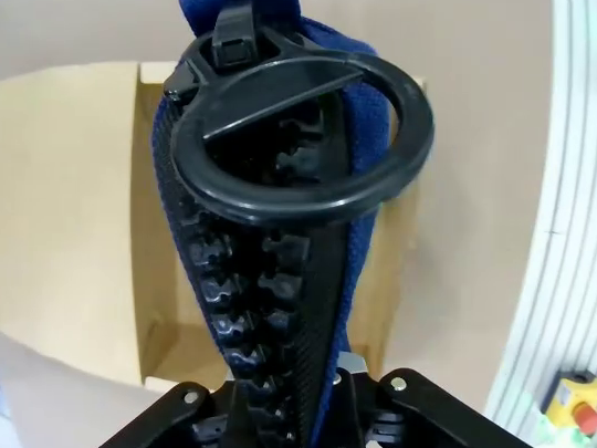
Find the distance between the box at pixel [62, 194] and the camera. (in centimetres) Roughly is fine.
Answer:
26 centimetres
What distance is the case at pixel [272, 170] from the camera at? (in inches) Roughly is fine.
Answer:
3 inches
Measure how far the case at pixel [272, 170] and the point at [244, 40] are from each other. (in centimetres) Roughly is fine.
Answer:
3 centimetres
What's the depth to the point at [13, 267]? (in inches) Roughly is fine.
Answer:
11 inches
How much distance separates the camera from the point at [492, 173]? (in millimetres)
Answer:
316 millimetres
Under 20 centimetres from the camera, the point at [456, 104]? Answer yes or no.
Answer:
no
